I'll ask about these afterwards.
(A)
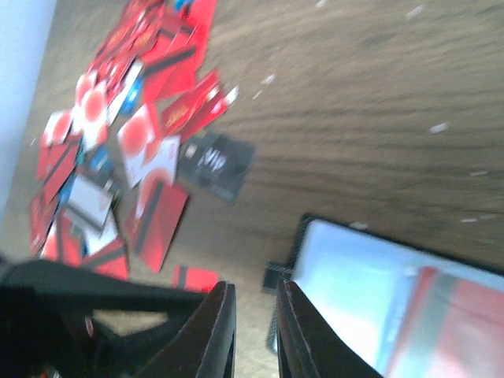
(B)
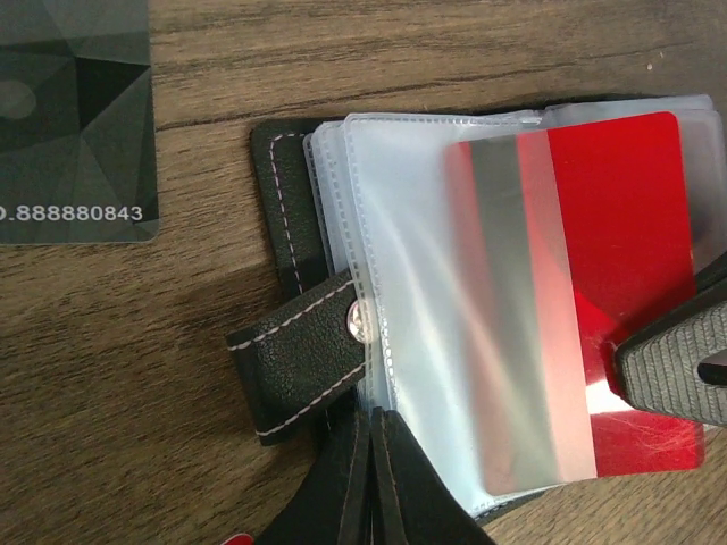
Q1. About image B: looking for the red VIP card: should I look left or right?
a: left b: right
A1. b

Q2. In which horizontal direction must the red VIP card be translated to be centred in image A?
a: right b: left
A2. a

